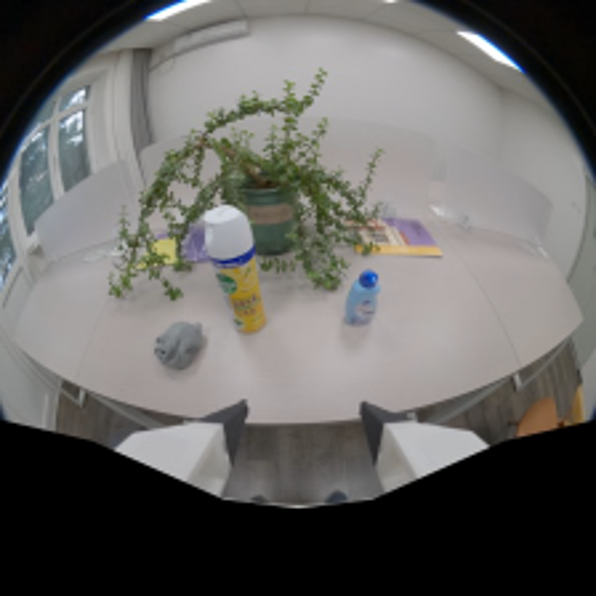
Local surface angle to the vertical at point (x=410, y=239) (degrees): 88 deg
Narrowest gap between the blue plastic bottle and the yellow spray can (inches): 5.3 inches
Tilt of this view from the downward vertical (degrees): 43 deg
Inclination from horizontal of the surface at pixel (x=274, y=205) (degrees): 84 deg
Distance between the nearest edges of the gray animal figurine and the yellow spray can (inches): 2.2 inches
